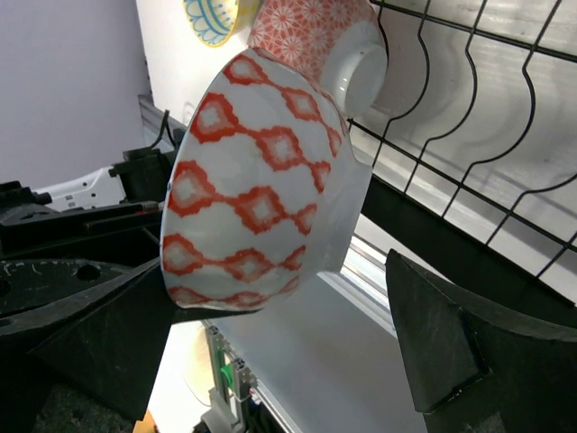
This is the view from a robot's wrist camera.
### Give me the range from the camera to the yellow sun-patterned bowl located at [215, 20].
(A) 0.255 m
(B) 0.402 m
(C) 0.161 m
(D) 0.636 m
B

### Quick one: depth of the dish rack located at [467, 137]?
(A) 0.245 m
(B) 0.375 m
A

### sideways move needed to align with the yellow sun-patterned bowl?
(A) left 0.090 m
(B) right 0.090 m
A

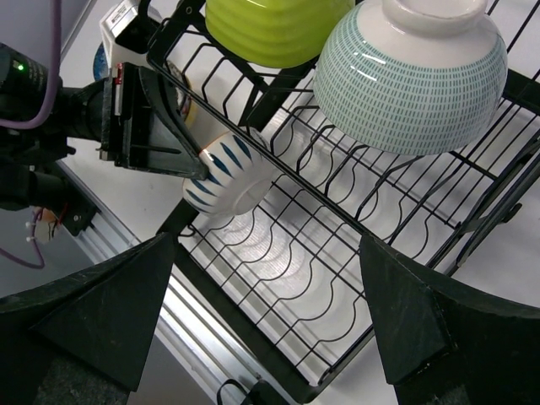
### Give me the range from the camera to the bowl located at [237, 185].
(A) 0.610 m
(B) 0.331 m
B

### sideways move needed to align with the bowl located at [237, 185]?
(A) right 0.035 m
(B) left 0.035 m
B

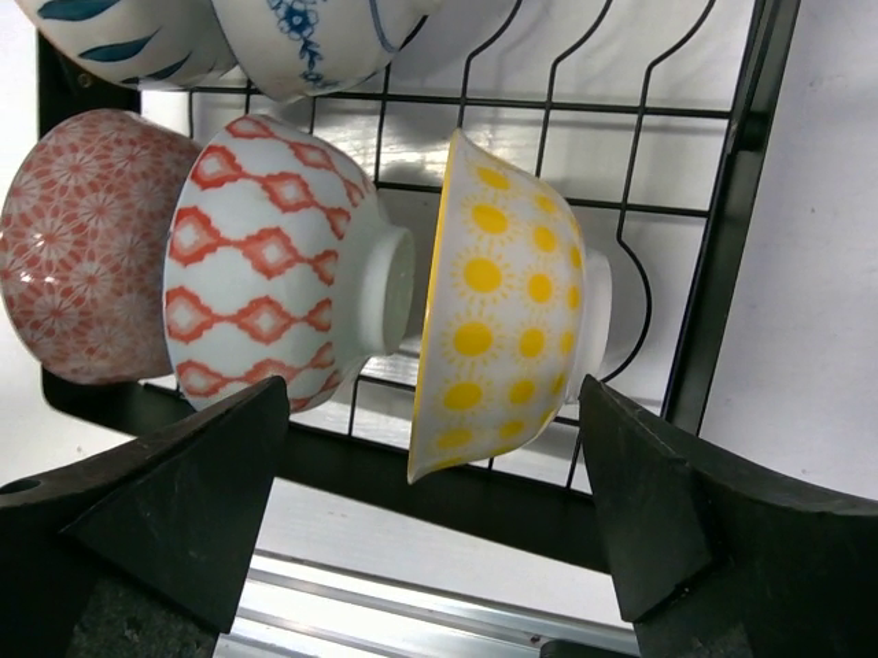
### Give me the range from the camera to the dish rack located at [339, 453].
(A) 0.536 m
(B) 0.256 m
B

### sideways move needed to align with the dish rack?
(A) left 0.047 m
(B) right 0.047 m
A

